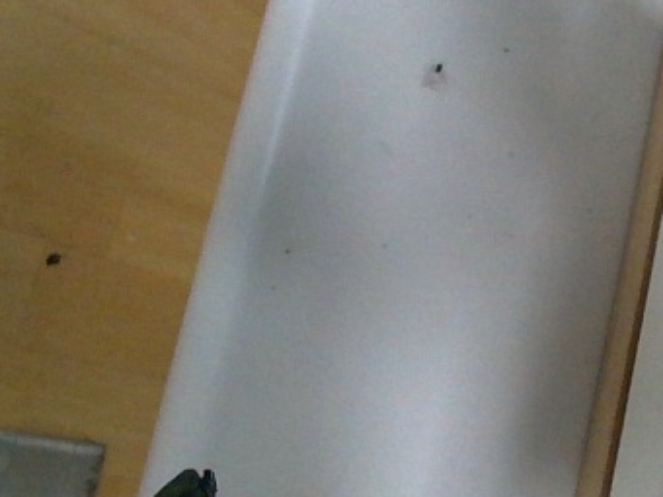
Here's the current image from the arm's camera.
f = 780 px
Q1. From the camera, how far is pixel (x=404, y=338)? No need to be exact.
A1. 26 cm

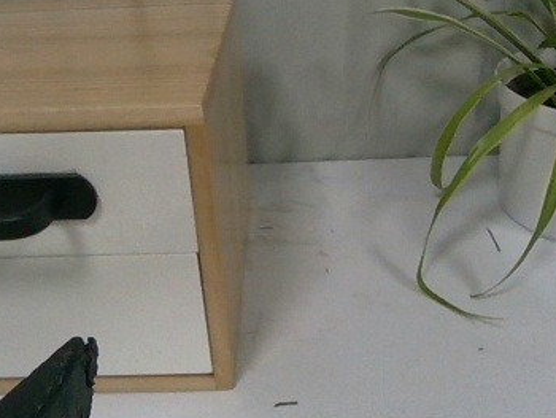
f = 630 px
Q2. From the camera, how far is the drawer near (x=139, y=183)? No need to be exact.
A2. 34 cm

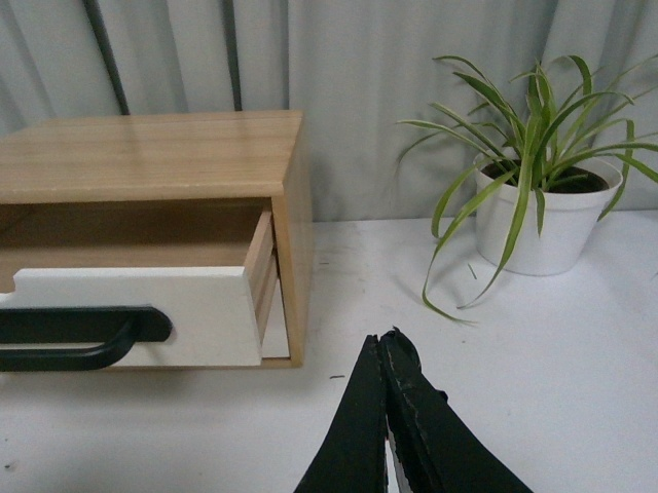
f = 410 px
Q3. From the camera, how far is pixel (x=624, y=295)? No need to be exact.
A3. 52 cm

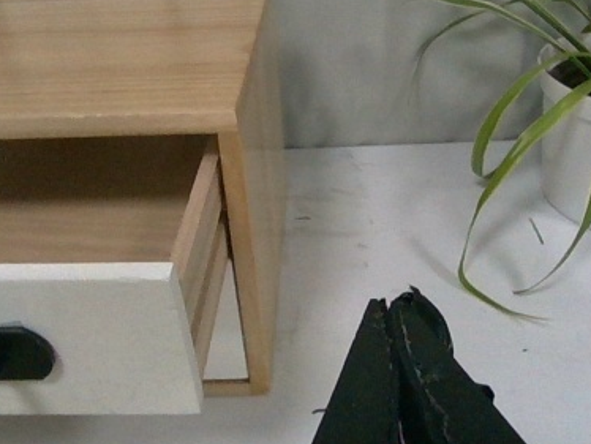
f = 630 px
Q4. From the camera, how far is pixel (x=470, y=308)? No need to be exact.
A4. 49 cm

